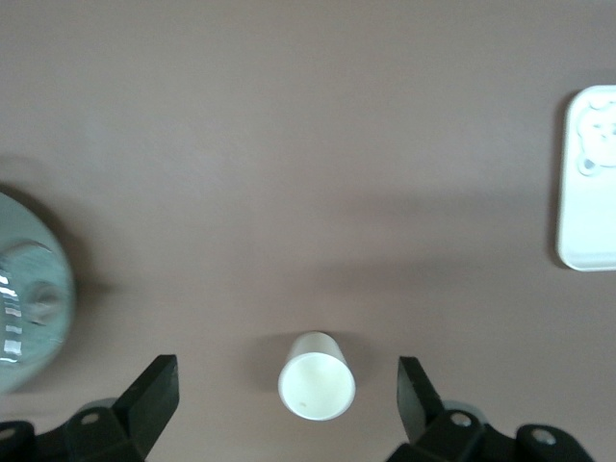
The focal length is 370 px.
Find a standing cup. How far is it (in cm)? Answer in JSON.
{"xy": [317, 376], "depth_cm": 39.4}
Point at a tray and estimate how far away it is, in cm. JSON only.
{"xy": [589, 177], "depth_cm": 45.6}
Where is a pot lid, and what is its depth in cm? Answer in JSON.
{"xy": [29, 299], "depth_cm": 35.4}
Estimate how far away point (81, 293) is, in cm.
45.3
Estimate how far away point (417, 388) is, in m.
0.123
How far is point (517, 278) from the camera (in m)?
0.474
